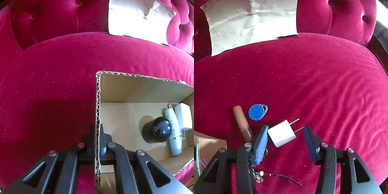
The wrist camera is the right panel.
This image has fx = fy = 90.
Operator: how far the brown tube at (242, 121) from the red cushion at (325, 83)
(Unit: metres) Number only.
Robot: 0.165
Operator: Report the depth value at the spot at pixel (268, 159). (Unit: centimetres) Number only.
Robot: 11.5
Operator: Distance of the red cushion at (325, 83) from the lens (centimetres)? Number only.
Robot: 16.9
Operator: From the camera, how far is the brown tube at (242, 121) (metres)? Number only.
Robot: 0.124
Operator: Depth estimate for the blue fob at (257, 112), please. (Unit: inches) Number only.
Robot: 5.5
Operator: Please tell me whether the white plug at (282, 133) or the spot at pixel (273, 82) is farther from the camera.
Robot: spot at pixel (273, 82)
